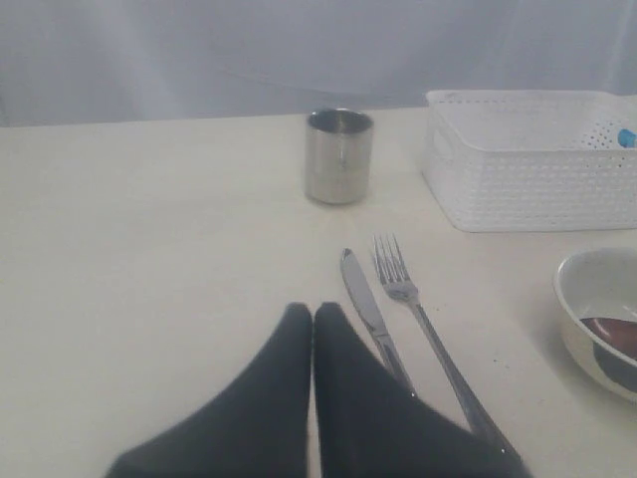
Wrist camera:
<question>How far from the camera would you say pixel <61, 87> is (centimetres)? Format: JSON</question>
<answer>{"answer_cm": 73.6}</answer>
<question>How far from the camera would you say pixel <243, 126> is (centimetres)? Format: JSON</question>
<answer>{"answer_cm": 67.9}</answer>
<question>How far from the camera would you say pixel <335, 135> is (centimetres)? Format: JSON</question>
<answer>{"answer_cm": 46.1}</answer>
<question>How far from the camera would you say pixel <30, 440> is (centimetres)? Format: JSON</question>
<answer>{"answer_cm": 28.9}</answer>
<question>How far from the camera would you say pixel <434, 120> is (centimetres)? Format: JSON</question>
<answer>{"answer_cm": 51.6}</answer>
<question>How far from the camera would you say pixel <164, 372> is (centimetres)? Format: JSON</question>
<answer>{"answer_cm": 32.8}</answer>
